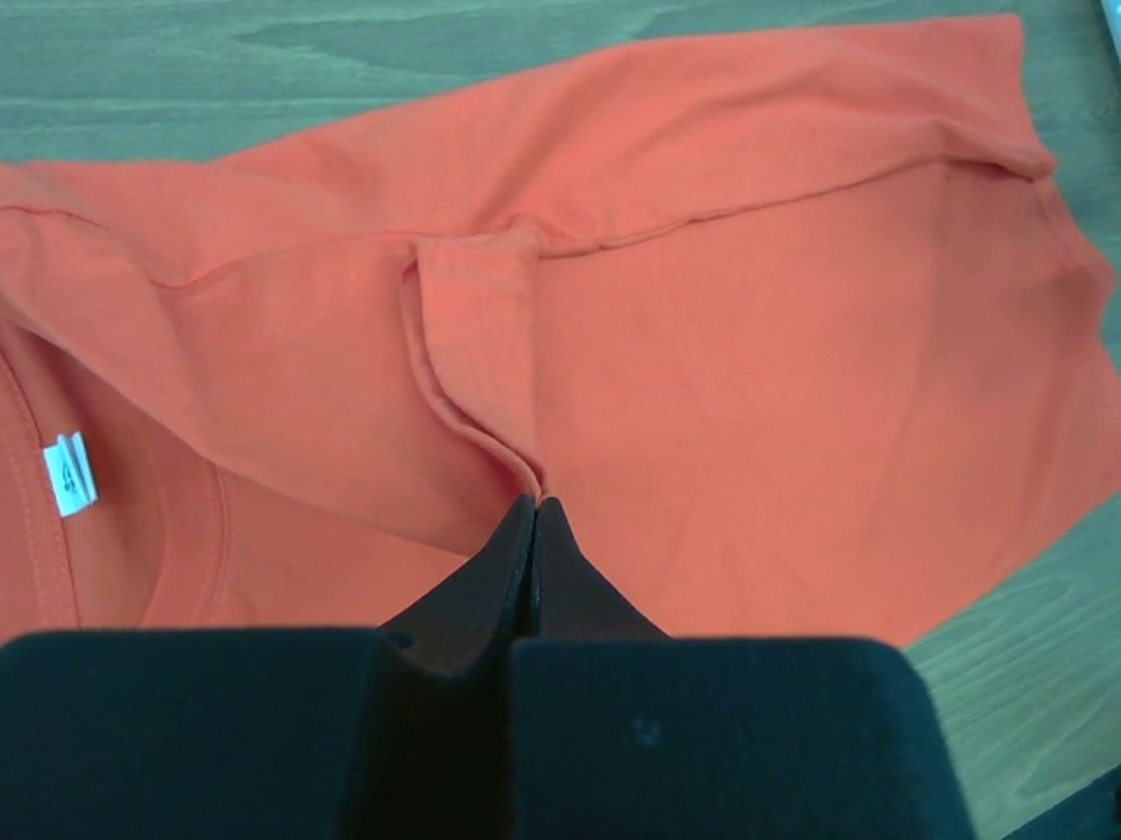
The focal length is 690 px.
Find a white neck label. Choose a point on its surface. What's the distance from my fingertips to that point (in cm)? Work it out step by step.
Where the fingertips would meet: at (538, 504), depth ≈ 14.9 cm
White neck label: at (69, 475), depth ≈ 23.8 cm
Forward = object depth - fingertip depth = 23.8 - 14.9 = 8.9 cm
Right of the fingertips ≈ -16.9 cm
Down from the fingertips ≈ 0.0 cm
Straight-line distance = √(forward² + right² + down²) = √(8.9² + (-16.9)² + 0.0²) = 19.1 cm
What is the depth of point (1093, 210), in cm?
46.4
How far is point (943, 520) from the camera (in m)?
0.382
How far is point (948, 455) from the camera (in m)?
0.390
